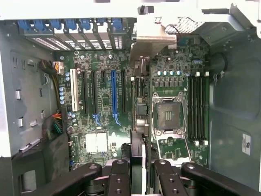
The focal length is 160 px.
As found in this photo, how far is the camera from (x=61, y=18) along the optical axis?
0.600 feet

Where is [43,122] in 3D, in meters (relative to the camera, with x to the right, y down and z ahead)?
(-0.153, 0.040, 0.280)

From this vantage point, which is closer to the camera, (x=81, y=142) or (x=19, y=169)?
(x=19, y=169)

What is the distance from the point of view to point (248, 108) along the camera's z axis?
0.23m

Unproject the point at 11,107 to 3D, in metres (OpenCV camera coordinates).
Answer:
(-0.152, 0.009, 0.203)

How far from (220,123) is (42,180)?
0.32 metres

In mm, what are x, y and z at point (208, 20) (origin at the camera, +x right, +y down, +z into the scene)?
(101, -103, 205)

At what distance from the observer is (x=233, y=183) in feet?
0.27

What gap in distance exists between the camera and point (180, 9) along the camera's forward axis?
187 mm

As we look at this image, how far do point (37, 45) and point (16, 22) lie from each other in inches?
2.24

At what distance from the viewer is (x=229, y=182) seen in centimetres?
8.2

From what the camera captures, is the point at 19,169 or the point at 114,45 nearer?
the point at 19,169

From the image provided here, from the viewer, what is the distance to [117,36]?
24.1 centimetres

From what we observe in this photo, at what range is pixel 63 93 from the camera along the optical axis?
33.3 cm

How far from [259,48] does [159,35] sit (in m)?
0.19

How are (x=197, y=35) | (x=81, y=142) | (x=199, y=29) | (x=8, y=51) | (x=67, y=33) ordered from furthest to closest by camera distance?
(x=81, y=142), (x=197, y=35), (x=199, y=29), (x=67, y=33), (x=8, y=51)

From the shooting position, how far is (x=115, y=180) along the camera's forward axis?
0.271ft

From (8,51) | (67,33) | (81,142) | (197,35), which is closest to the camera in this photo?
(8,51)

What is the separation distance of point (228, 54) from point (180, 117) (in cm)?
15.2

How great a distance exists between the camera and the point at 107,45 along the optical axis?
0.976 ft

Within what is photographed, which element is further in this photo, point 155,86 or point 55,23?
point 155,86

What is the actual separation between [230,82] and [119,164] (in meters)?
0.26

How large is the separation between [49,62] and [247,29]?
0.33 meters
